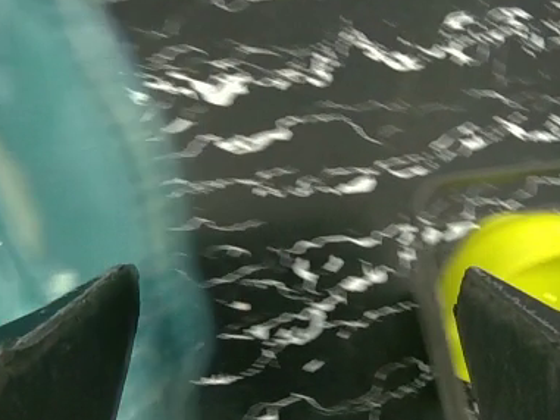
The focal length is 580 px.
Query: Who is nearer to the camera, the spot at pixel (468, 259) or the spot at pixel (331, 119)?
Result: The spot at pixel (468, 259).
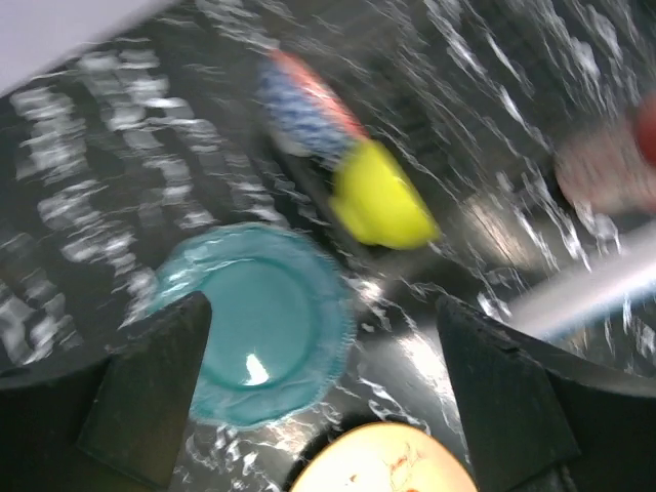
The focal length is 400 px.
Query: Who is nearer to the camera, the spot at pixel (207, 81) or the spot at pixel (388, 423)?
Result: The spot at pixel (388, 423).
